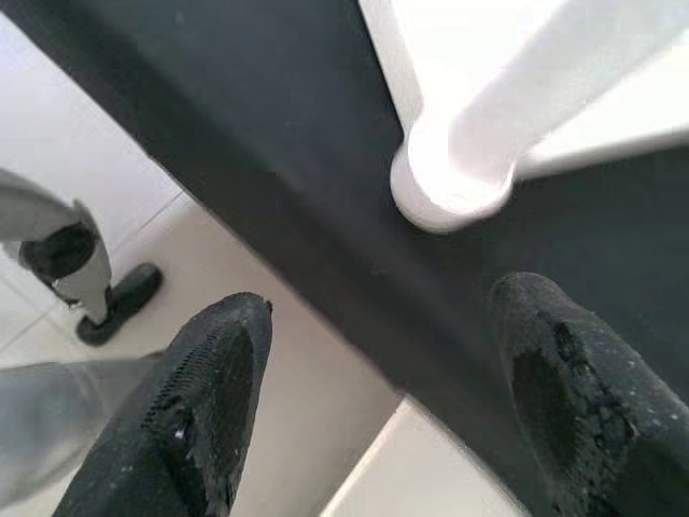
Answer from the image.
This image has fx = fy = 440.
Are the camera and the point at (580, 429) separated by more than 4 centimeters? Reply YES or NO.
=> YES.
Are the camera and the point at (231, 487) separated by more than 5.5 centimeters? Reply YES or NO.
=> YES.
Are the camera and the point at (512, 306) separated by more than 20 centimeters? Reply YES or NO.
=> NO.
